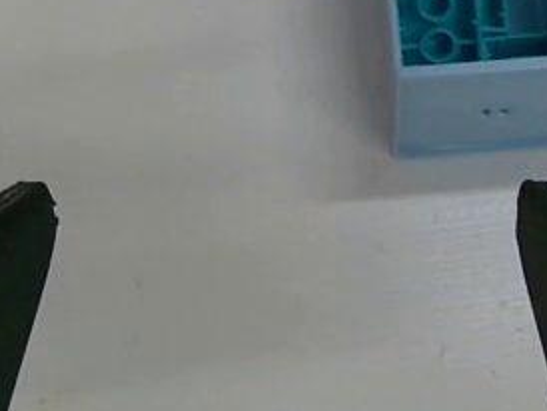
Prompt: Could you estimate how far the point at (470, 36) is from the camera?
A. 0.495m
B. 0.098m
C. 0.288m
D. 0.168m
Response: C

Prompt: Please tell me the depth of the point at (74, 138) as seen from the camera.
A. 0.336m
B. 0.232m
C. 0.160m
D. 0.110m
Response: A

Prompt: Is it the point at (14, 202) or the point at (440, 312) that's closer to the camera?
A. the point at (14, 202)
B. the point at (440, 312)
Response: A

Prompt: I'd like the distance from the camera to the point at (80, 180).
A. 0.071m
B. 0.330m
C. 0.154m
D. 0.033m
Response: B

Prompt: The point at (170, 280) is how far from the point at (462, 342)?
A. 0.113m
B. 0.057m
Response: A

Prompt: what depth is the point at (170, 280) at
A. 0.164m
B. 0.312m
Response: B

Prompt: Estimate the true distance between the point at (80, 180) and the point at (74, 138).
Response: 0.020m

